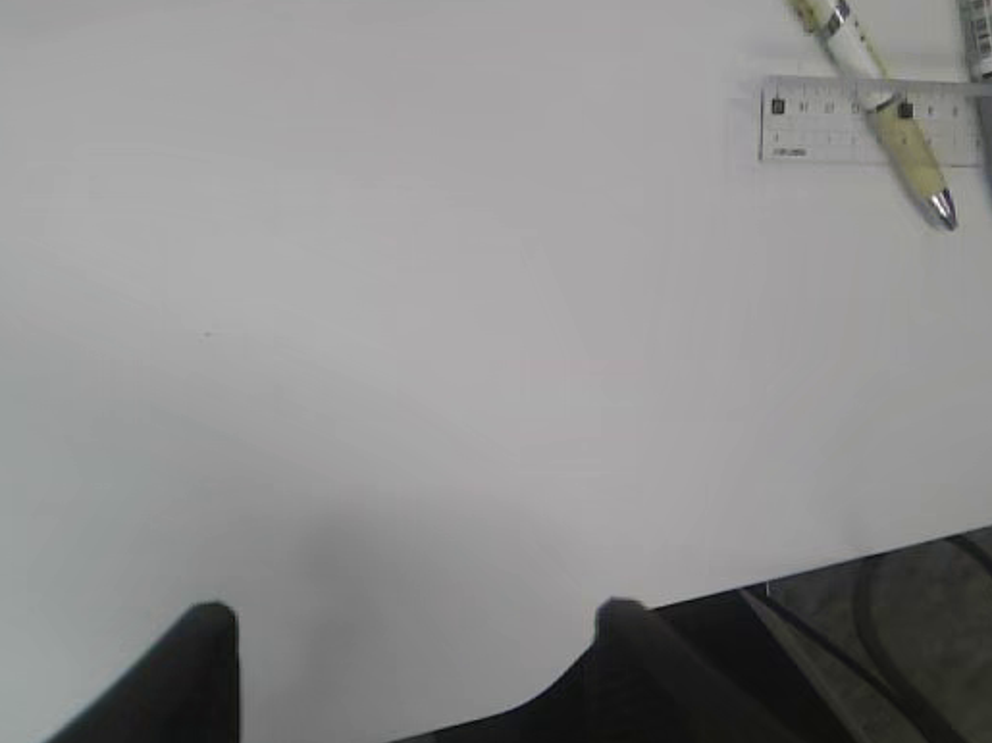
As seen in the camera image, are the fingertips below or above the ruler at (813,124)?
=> below
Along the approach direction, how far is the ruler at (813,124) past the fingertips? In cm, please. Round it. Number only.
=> 26
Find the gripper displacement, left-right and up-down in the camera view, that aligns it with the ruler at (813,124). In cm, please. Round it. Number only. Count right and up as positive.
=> [15, 5]
